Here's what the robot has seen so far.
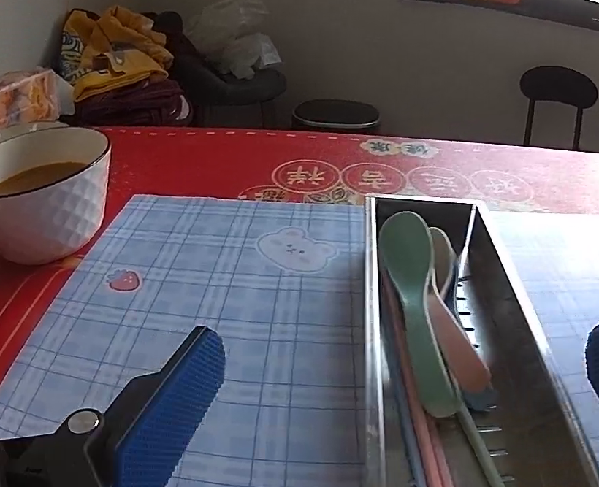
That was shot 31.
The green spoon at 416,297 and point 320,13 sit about 109.9 cm from each other.
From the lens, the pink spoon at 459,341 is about 22.4 cm away.
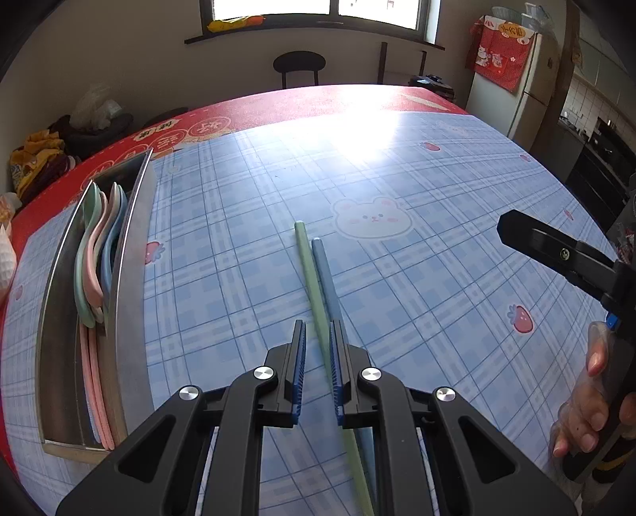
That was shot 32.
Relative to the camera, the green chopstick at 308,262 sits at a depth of 16.1 cm.
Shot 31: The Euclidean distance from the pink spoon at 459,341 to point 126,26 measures 93.0 cm.
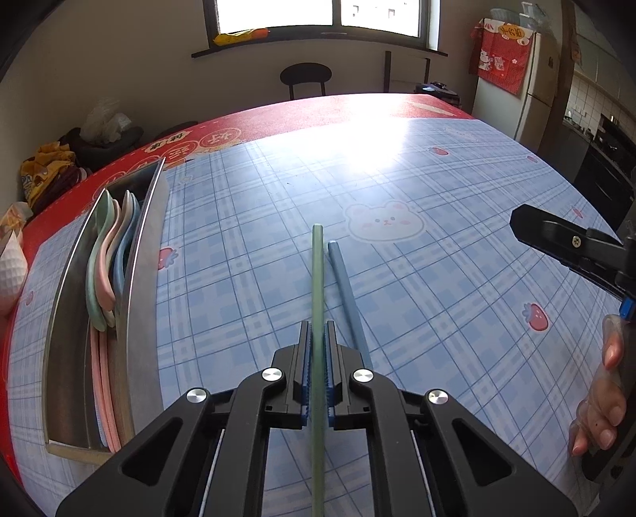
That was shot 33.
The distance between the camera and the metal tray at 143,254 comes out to 14.3 cm.
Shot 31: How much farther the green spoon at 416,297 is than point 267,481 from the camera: 6.6 cm.
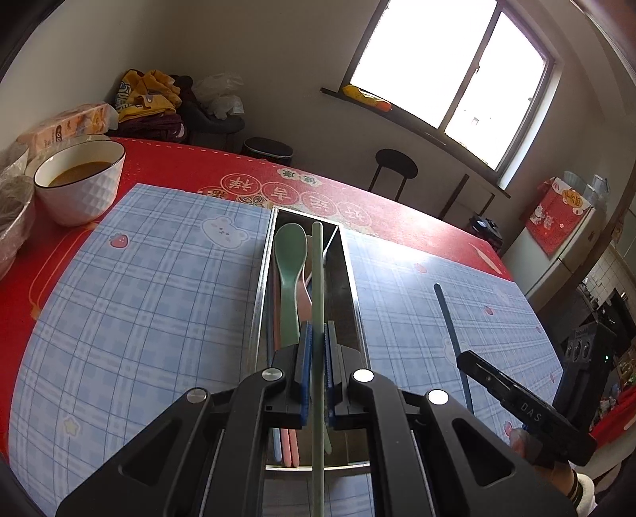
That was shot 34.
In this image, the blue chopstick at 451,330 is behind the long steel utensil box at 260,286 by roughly 11.1 cm.
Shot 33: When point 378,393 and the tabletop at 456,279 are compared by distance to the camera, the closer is point 378,393.
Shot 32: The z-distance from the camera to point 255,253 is 17.0 cm.
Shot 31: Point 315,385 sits 24.3 cm from the camera.
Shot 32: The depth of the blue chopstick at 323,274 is 15.8 cm.
